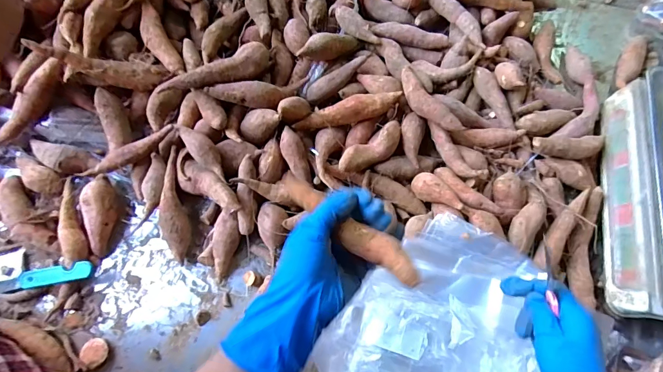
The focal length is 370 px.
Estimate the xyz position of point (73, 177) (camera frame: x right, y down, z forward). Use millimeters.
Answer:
(-350, -13, 548)

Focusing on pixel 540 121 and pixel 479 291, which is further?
pixel 540 121

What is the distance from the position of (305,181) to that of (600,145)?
0.420m

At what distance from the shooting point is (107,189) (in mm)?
537

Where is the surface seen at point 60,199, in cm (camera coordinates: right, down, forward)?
(-37.0, 1.8, 55.2)

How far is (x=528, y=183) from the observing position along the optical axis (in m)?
0.501

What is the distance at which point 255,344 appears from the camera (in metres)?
0.293

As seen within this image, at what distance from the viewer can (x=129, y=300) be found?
1.667ft

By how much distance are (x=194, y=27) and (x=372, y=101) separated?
316 millimetres

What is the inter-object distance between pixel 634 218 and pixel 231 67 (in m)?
0.569

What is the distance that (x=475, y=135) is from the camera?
527 mm

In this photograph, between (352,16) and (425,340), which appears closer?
(425,340)

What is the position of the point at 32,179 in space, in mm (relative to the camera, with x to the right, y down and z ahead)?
(-402, -9, 548)

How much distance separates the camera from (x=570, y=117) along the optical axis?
0.523m

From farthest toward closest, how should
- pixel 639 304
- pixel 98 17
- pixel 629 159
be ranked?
pixel 98 17, pixel 629 159, pixel 639 304

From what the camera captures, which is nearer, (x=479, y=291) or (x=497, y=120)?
(x=479, y=291)

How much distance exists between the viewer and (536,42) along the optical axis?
60.5 centimetres

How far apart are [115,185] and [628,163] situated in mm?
712

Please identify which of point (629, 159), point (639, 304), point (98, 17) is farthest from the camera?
point (98, 17)

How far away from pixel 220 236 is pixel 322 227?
0.779ft

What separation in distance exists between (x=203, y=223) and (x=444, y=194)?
0.334 metres

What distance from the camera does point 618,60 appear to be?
60.0cm

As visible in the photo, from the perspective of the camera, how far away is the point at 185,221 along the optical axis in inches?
20.40
